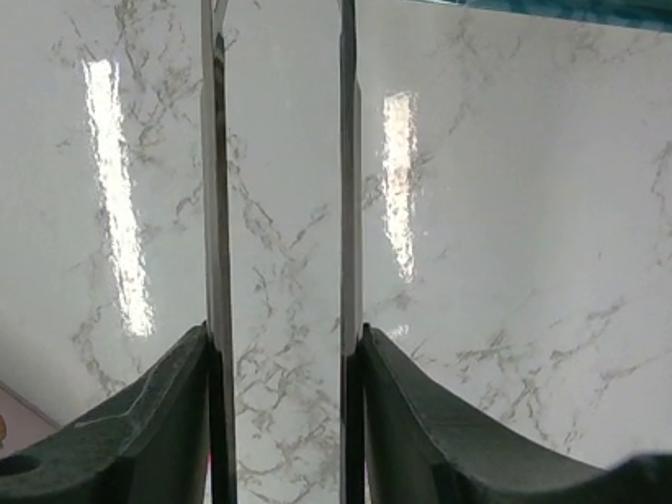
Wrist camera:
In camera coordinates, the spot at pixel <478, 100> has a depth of 25.8cm.
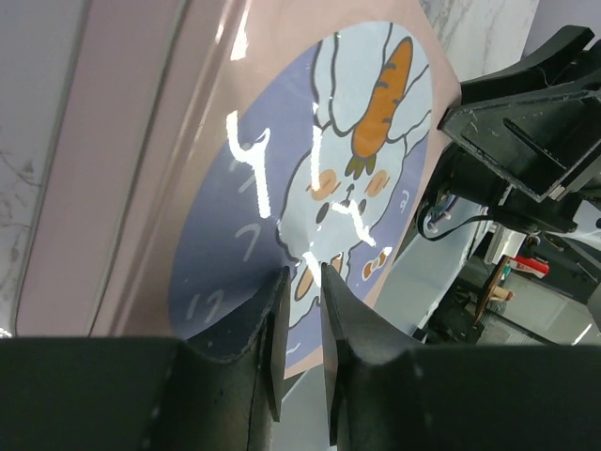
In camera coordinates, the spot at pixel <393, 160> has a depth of 17.9cm.
